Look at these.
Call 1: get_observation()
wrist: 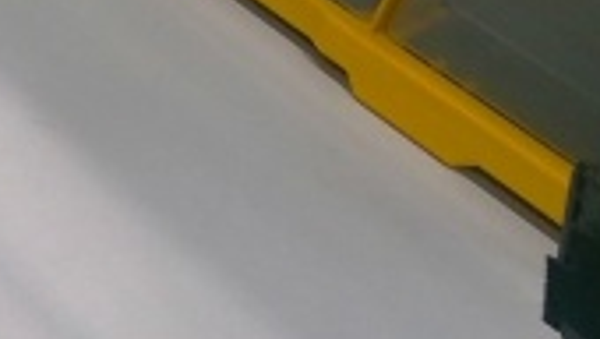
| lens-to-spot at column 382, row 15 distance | 317 mm. |
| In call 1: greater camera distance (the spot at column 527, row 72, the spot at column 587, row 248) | The spot at column 527, row 72. |
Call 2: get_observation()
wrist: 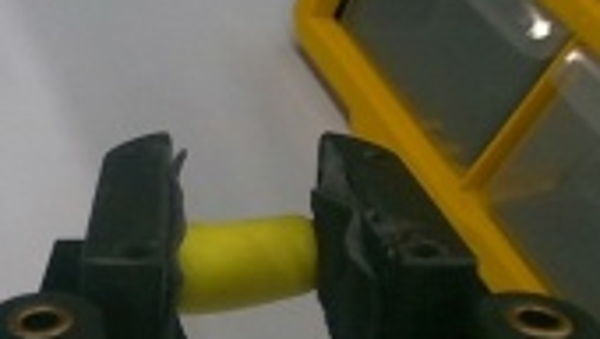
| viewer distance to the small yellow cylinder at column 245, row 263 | 92 mm. |
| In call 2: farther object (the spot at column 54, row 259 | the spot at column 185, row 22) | The spot at column 185, row 22. |
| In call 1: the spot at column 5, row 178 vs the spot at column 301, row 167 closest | The spot at column 5, row 178. |
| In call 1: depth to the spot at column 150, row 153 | 250 mm. |
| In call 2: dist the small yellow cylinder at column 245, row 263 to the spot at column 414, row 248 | 21 mm. |
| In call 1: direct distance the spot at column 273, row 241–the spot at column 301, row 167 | 44 mm. |
